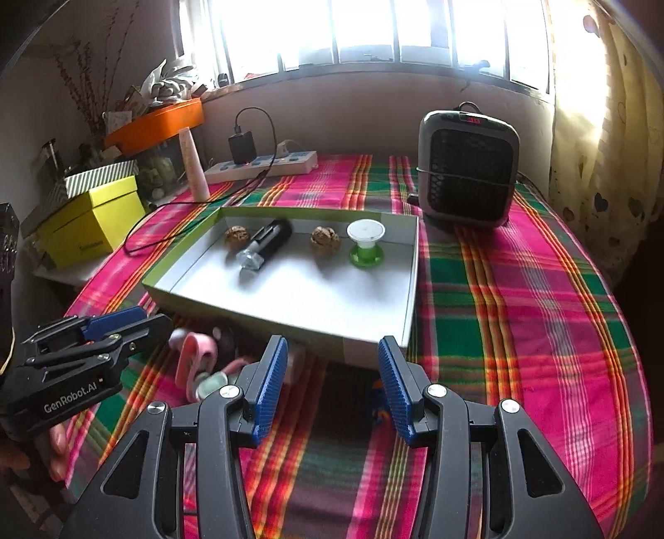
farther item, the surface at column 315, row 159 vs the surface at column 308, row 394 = surface at column 315, row 159
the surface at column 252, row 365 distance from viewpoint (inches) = 3.7
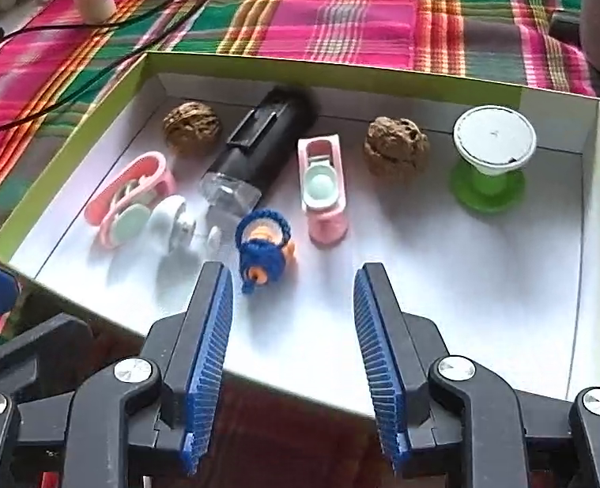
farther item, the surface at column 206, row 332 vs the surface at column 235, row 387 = surface at column 235, row 387
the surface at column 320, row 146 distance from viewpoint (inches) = 8.3
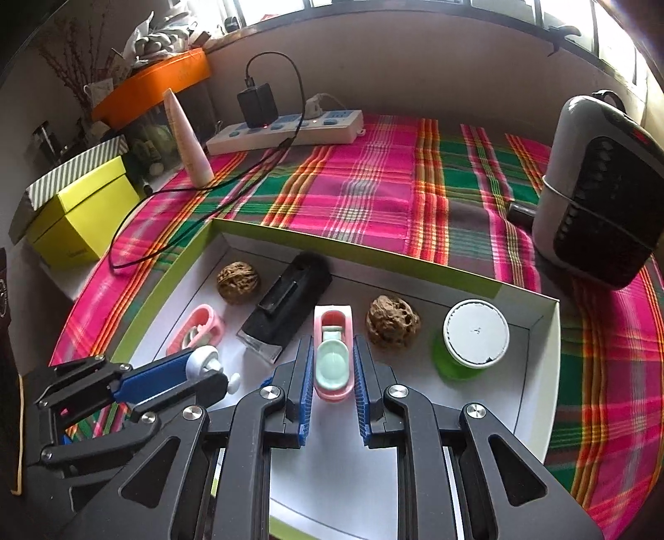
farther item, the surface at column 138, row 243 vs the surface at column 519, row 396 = surface at column 138, row 243
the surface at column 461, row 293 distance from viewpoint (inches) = 5.0
